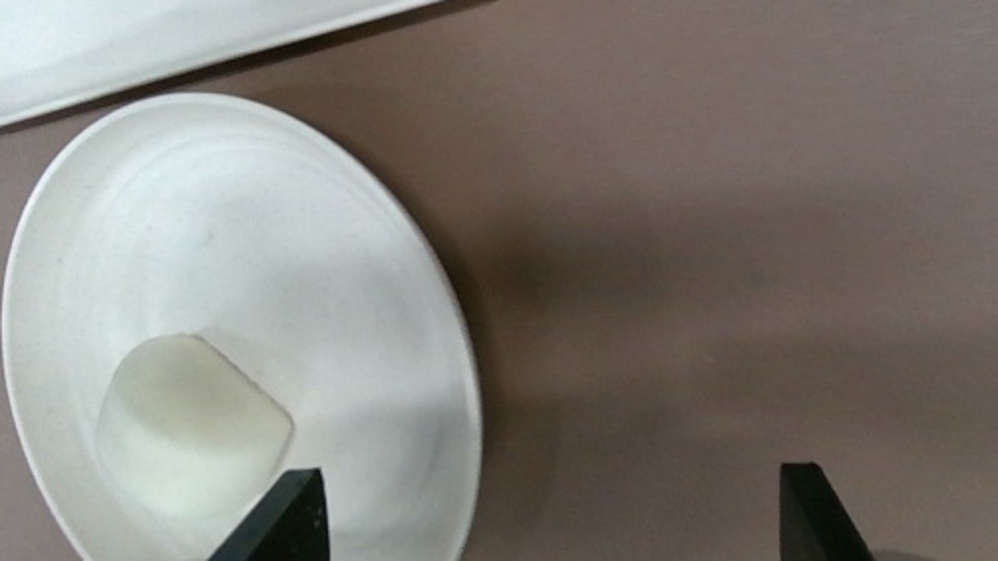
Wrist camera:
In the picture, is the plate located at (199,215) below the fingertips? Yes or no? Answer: No
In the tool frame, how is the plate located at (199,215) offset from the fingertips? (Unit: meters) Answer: 0.132 m left / 0.041 m up / 0.115 m forward
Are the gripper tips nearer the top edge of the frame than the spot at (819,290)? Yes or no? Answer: No
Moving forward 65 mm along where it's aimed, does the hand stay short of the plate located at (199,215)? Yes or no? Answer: Yes
